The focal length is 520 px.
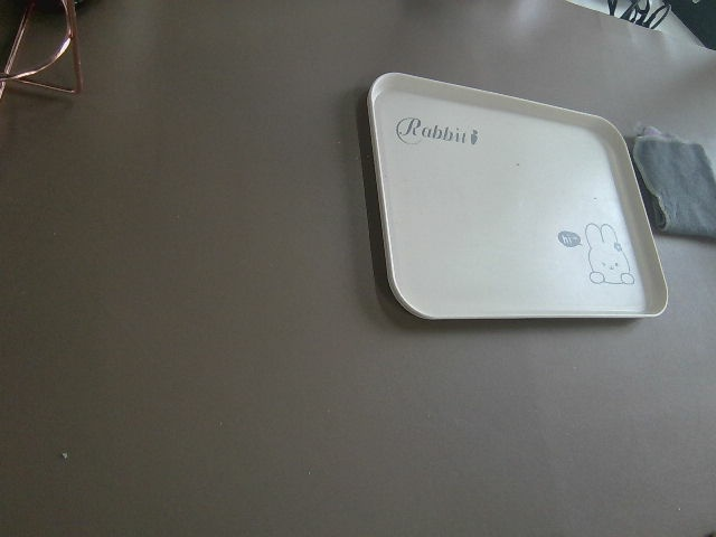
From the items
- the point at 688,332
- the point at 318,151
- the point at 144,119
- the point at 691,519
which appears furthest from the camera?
the point at 688,332

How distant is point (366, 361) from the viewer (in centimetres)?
37.2

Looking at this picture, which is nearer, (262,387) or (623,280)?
(262,387)

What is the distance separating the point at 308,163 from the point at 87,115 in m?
0.15

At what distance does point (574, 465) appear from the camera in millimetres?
416

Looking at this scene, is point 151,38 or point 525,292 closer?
point 151,38

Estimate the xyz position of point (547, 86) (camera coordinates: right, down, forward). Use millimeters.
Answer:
(203, -199, 558)

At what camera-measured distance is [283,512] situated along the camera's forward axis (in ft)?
1.04

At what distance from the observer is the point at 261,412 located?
33.2cm

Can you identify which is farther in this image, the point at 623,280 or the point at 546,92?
the point at 546,92

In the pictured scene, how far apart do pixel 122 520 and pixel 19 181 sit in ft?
0.69

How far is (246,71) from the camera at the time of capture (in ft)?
1.34

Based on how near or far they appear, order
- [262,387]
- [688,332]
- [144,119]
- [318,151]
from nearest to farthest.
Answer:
1. [262,387]
2. [144,119]
3. [318,151]
4. [688,332]

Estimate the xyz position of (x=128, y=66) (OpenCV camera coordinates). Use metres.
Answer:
(-0.164, -0.146, 0.371)

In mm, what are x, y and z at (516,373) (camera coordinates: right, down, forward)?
(128, 82, 421)

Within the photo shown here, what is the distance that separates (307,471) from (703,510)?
0.37 m

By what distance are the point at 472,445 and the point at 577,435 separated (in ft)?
0.34

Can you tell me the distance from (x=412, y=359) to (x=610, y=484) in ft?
0.66

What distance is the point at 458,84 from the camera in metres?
0.50

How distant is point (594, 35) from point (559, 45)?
7.2 cm

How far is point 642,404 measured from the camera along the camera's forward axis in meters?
0.47

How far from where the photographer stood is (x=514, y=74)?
1.777ft

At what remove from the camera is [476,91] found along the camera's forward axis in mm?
495
